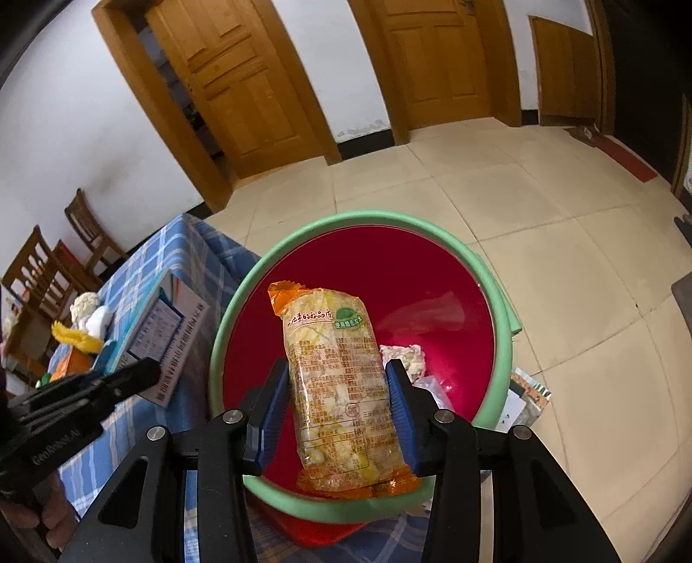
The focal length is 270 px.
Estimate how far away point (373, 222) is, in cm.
23.0
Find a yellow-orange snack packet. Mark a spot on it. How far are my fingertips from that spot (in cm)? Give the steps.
Where the fingertips would meet: at (342, 369), depth: about 12.9 cm
Yellow-orange snack packet: at (347, 440), depth: about 8.8 cm
Forward = object depth - fingertip depth = 8.8 - 12.9 = -4.1 cm
Right of the fingertips: about 0.1 cm
Down from the fingertips: about 1.6 cm
Straight-line distance = sqrt(forward^2 + right^2 + down^2) = sqrt((-4.1)^2 + 0.1^2 + 1.6^2) = 4.4 cm
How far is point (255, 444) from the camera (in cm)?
6.5
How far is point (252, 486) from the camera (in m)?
0.13
